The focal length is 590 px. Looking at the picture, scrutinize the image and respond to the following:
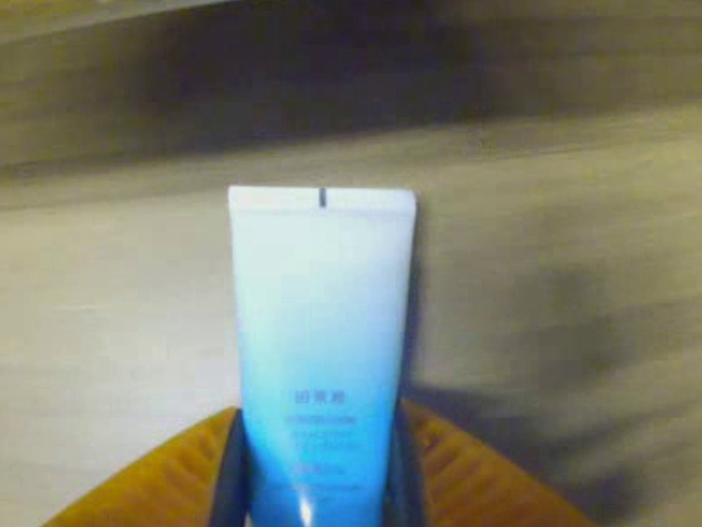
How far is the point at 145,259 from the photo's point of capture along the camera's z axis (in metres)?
0.194

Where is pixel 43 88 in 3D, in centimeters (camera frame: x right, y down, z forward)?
(-12.5, -7.9, 20.5)

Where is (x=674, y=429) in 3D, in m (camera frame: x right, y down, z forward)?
(0.119, 0.074, 0.186)

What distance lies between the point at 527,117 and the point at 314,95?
0.081 metres

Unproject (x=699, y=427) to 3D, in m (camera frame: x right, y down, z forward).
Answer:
(0.131, 0.075, 0.186)

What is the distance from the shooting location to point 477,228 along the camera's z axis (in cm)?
20.1

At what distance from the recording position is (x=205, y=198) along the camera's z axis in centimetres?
19.9

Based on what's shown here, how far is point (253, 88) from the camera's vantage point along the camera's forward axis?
0.208 meters

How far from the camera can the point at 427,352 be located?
0.190 meters

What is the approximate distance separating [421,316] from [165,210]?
97 millimetres

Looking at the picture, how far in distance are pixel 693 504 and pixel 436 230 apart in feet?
0.530

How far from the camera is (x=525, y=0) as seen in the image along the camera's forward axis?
218mm

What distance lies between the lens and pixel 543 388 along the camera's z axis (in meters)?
0.188

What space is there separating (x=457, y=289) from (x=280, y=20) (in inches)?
5.39

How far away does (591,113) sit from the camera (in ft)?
0.685

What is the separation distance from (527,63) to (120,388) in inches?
8.07

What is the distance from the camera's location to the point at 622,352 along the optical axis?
0.192m

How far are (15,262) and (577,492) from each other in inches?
8.72
